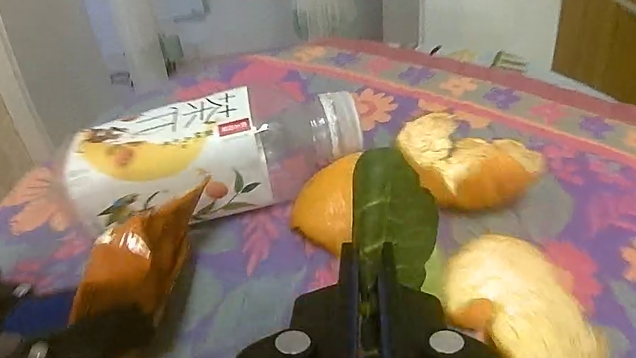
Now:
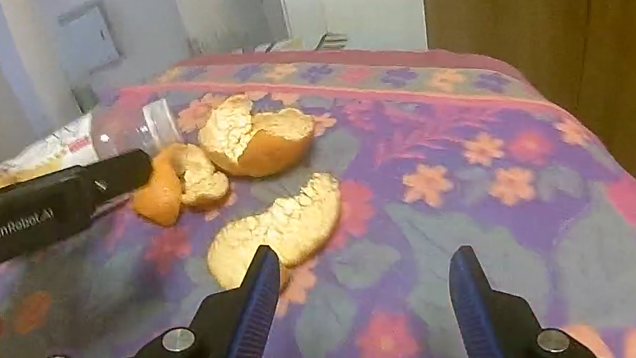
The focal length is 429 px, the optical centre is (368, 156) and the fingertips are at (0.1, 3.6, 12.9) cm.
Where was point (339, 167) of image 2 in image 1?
[555, 224]
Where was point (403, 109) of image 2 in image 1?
[608, 167]
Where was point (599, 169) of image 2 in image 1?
out of view
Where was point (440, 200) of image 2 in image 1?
out of view
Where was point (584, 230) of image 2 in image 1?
out of view
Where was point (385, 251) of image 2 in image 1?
[614, 336]
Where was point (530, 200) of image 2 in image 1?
out of view
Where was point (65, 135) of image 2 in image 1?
[208, 108]
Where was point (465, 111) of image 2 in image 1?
out of view
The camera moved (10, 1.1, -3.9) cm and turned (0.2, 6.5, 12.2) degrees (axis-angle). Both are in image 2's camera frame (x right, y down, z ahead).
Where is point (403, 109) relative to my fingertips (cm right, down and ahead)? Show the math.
In image 1: (608, 167)
Lens distortion: too large to triangulate
Estimated depth ≈ 30.4 cm
Right of the camera = (x - centre x) × depth / focal length = (403 - 368) × 30.4 / 429 = 2.5 cm
Down from the camera = (y - centre y) × depth / focal length = (109 - 156) × 30.4 / 429 = -3.3 cm
From the fingertips = (right, down, depth) - fingertips = (2.5, -3.3, 30.4) - (0.1, 3.6, 12.9) = (2.4, -6.9, 17.5) cm
Between the fingers? no
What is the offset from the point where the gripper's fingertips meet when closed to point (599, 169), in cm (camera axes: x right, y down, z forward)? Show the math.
In image 1: out of view, so can't triangulate
Estimated depth ≈ 22.5 cm
Right of the camera ≈ 13.5 cm
Down from the camera ≈ 0.8 cm
From the fingertips = (right, down, depth) - fingertips = (13.5, 0.8, 22.5) - (0.1, 3.6, 12.9) = (13.4, -2.8, 9.6) cm
Between the fingers? no
